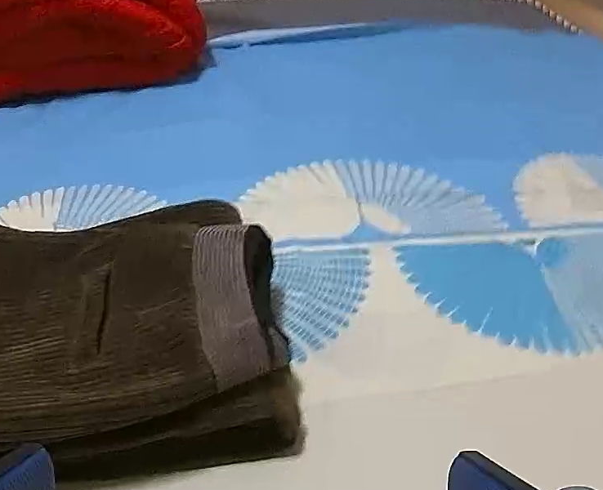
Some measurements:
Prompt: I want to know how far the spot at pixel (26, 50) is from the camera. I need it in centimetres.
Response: 80.3 cm

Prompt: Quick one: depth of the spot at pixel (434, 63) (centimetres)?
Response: 94.9 cm

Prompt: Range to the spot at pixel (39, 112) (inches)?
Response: 32.9 in

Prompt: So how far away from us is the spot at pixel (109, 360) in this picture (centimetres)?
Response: 36.7 cm

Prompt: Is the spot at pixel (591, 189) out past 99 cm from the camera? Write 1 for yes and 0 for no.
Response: 0

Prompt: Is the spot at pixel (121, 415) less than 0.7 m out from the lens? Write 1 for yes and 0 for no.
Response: 1

